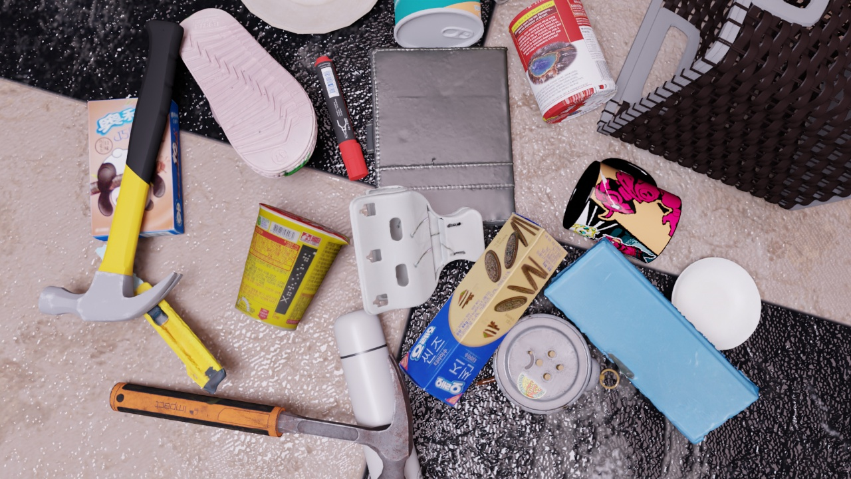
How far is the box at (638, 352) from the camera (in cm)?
66.1
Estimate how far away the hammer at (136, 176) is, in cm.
63.4
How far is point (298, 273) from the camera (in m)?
0.590
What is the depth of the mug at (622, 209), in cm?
68.4
